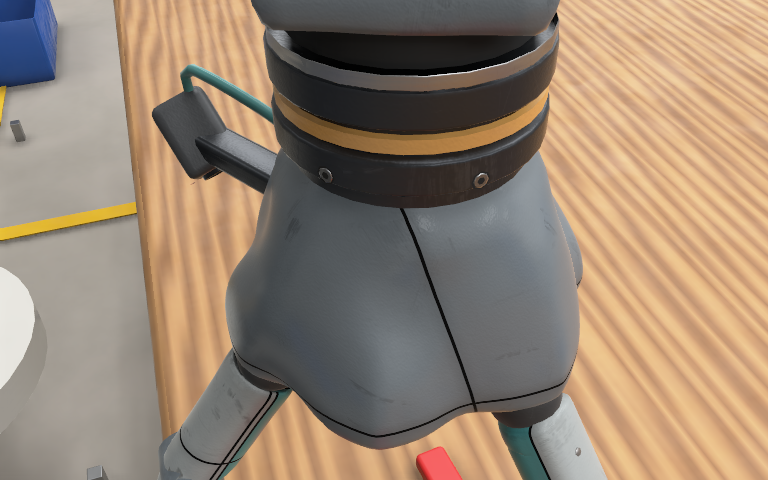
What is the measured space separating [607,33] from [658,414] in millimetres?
562

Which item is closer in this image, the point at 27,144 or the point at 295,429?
the point at 295,429

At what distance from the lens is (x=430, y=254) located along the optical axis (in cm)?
14.5

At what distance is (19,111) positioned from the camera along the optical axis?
2294mm

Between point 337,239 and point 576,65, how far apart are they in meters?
0.72

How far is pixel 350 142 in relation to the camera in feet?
0.44

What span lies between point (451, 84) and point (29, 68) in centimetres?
262.9

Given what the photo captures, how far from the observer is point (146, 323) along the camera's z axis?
1563 millimetres

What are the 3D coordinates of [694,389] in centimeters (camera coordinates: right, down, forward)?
(19.5, 9.4, 45.4)

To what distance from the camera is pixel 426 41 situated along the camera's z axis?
122mm

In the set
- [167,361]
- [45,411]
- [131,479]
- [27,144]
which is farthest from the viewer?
[27,144]

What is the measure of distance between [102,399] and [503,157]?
4.687 ft

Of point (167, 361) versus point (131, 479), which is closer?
point (167, 361)

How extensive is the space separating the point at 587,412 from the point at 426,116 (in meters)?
0.36

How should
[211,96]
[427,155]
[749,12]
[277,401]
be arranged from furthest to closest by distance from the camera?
1. [749,12]
2. [211,96]
3. [277,401]
4. [427,155]

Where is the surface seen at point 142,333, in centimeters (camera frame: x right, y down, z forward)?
(-51.5, 20.0, 154.0)

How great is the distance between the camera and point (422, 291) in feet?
0.49

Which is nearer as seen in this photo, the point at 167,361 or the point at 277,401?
the point at 277,401

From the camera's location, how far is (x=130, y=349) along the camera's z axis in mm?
1506

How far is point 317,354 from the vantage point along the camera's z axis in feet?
0.51

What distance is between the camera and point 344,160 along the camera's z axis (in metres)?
0.14

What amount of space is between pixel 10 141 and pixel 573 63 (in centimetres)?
189.5

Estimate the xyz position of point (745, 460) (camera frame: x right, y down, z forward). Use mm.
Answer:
(208, 127, 414)
